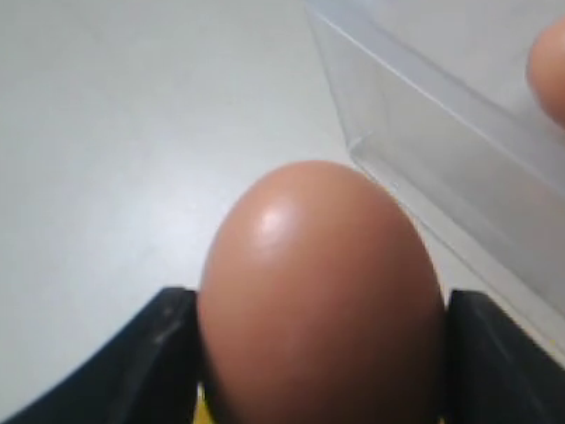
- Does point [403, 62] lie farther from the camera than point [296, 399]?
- yes
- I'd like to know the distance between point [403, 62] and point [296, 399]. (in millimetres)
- ~101 millimetres
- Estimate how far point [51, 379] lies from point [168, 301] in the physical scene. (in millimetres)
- ~146 millimetres
